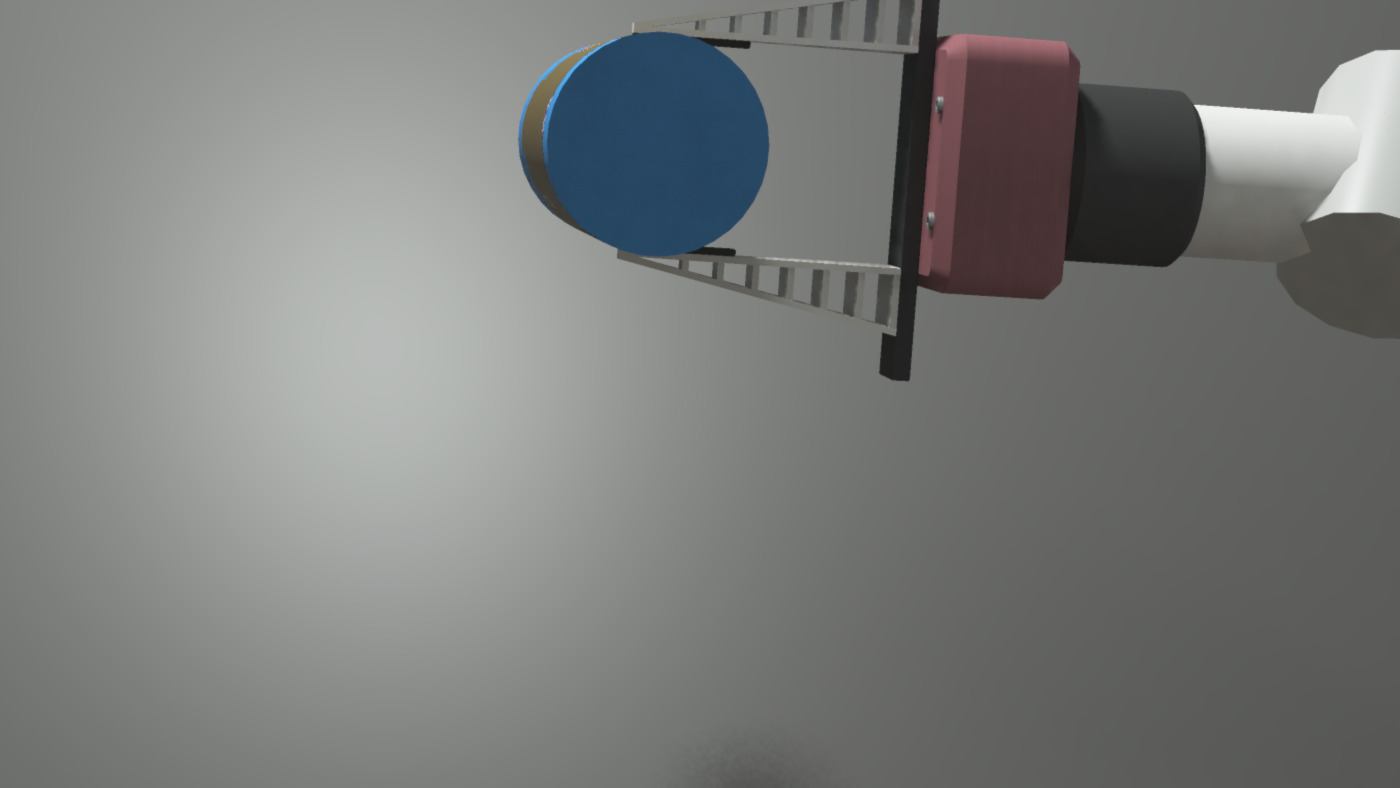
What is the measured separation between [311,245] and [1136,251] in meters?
0.393

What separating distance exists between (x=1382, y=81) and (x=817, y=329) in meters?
0.294

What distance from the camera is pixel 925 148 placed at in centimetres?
75.7

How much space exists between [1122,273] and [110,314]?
407 mm

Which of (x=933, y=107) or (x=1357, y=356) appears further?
(x=1357, y=356)

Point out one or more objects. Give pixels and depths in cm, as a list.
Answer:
- bottle (646,142): 67.3 cm

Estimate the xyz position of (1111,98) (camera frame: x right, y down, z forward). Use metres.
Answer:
(0.123, -0.088, 0.758)

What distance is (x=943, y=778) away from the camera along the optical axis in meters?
0.911

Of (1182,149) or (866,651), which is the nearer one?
(1182,149)

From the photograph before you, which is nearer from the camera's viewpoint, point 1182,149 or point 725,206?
point 725,206

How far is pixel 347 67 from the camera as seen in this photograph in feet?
3.539

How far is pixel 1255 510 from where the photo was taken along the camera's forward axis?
97.4cm

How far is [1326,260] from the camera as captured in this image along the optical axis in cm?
77.3

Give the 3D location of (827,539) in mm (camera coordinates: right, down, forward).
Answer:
(48, 55, 962)

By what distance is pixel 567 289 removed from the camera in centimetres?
102.1

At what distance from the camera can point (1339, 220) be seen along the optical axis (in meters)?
0.756

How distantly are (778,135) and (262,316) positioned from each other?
228 mm

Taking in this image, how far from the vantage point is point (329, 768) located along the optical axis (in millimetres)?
907
